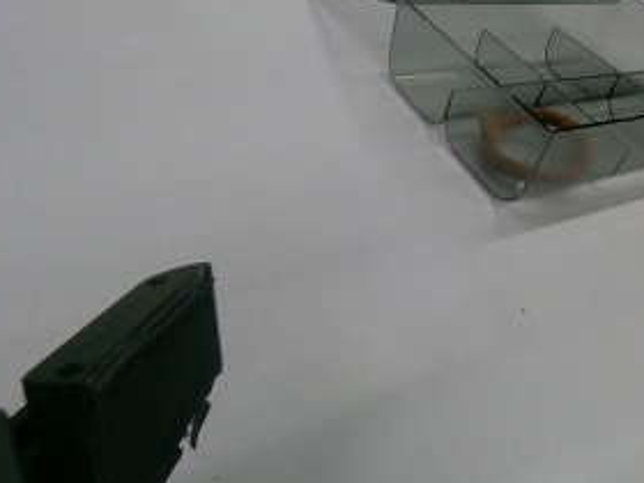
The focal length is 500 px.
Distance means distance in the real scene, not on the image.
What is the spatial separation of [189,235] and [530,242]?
134 mm

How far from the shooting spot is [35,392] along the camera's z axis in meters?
0.061

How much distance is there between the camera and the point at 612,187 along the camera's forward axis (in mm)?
232

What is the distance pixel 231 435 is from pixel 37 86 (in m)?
0.187

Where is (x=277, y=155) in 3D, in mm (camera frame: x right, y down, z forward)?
(-19, -37, 221)

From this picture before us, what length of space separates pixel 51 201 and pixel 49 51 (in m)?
0.109

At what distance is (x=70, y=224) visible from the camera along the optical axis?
18.2 centimetres

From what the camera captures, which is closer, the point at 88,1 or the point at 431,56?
the point at 431,56

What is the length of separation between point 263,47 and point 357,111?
76 millimetres

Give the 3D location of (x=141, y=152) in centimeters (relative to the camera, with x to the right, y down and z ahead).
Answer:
(-7.2, -3.6, 21.2)

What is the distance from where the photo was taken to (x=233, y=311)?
0.534 ft

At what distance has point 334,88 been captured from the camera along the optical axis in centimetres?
26.6

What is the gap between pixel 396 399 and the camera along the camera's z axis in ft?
0.477

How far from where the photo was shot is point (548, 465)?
0.134 metres

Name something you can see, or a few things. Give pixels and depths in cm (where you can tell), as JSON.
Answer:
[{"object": "box", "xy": [589, 81], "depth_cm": 25.8}, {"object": "band", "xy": [525, 139]}]

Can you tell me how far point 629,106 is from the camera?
0.940 ft

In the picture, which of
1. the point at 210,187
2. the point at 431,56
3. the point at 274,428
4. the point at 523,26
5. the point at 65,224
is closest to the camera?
the point at 274,428

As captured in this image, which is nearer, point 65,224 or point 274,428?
point 274,428
